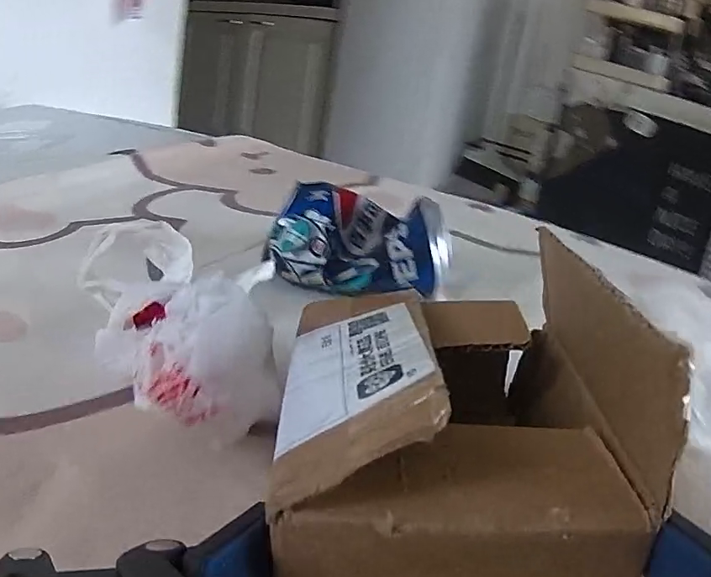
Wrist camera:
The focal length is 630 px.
Compared with pixel (484, 126), is pixel (43, 288) closer to the camera? yep
If I drew a straight line from pixel (14, 460) to pixel (626, 157), how long would it be? No need to be exact. Write numbers in words. two hundred centimetres
checking depth order, pixel (14, 460) or pixel (368, 521) nearer the camera? pixel (368, 521)
what is distance of pixel (498, 15) to the camera
No need to be exact. Write numbers in words. two hundred twenty centimetres
How far from the camera would you say pixel (31, 516) is? No need to be exact. Write numbers in words. nineteen centimetres
what depth is pixel (626, 157) at
No need to be exact. Write numbers in words. one hundred eighty-seven centimetres
